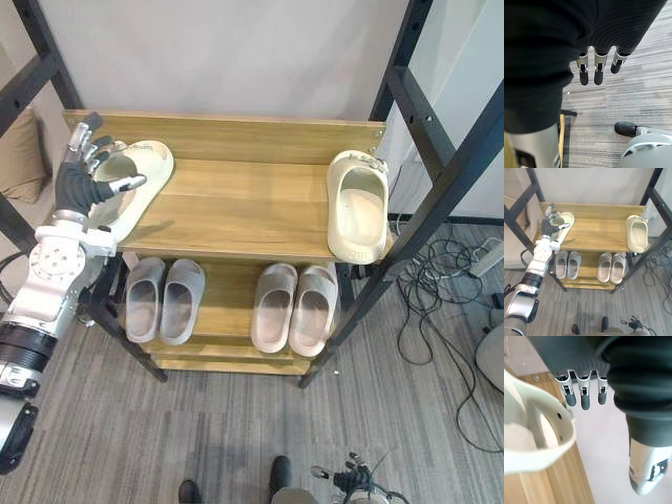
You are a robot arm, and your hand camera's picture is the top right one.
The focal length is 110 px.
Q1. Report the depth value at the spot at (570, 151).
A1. It's about 57.4 centimetres away.

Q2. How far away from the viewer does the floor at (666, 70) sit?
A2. 51.6 centimetres from the camera.

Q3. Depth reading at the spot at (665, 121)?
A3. Depth: 45.2 centimetres.

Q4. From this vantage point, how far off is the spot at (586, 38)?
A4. Somewhere near 6.3 centimetres.

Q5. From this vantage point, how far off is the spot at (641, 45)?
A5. Its depth is about 60.7 centimetres.

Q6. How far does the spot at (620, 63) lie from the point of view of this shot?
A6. I'd estimate 14.7 centimetres.

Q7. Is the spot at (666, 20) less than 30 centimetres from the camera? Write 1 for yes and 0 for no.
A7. 0

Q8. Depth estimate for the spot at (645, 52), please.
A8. 58.4 centimetres or so.

